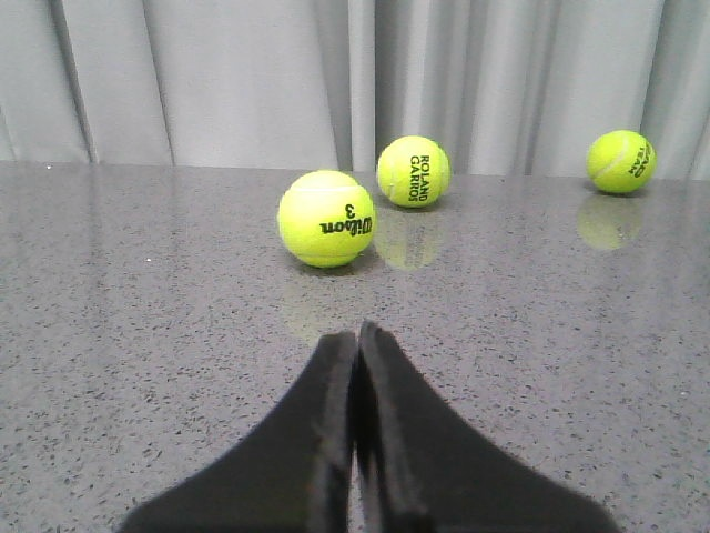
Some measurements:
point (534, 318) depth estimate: 13.0 inches
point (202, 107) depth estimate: 24.9 inches
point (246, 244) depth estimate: 17.1 inches
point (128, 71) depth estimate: 24.1 inches
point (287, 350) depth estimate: 11.6 inches
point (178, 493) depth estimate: 2.4 inches
